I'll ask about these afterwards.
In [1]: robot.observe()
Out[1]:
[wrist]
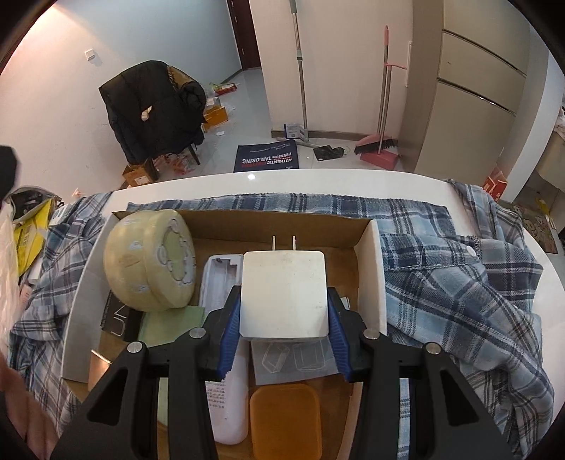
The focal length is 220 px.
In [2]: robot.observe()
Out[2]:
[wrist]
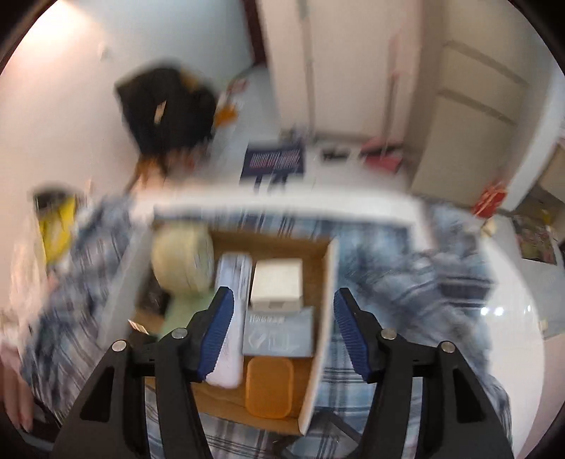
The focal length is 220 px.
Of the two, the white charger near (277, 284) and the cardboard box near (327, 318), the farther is the white charger.
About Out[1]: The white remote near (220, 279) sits fifteen centimetres from the camera.
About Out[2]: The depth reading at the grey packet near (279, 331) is nineteen centimetres.
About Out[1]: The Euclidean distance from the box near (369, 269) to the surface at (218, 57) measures three hundred seventy-two centimetres.
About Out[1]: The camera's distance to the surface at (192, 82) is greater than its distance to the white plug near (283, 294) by eighty-two centimetres.
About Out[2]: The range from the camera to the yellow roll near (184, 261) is eighteen centimetres.
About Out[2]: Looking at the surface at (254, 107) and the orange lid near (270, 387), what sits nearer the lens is the orange lid near (270, 387).
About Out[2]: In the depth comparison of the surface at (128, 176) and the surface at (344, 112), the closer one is the surface at (344, 112).
